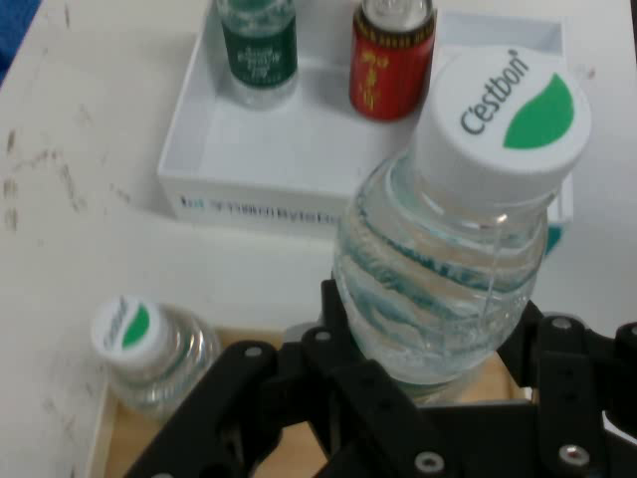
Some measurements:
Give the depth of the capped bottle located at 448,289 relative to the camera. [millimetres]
140 mm.
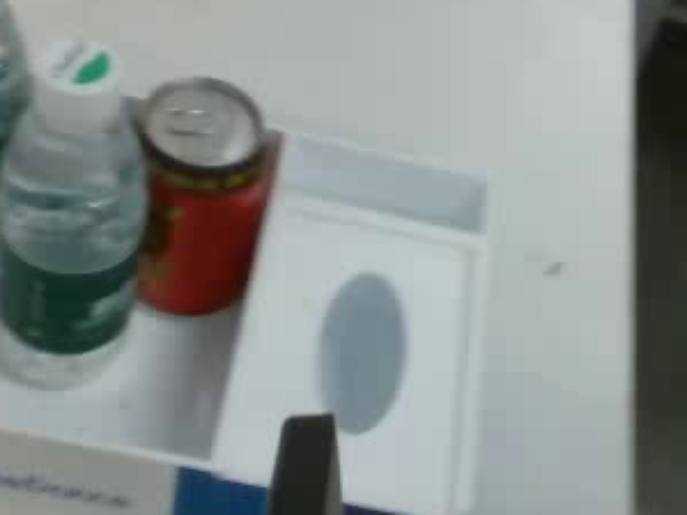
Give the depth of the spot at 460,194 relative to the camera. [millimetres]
691 mm.
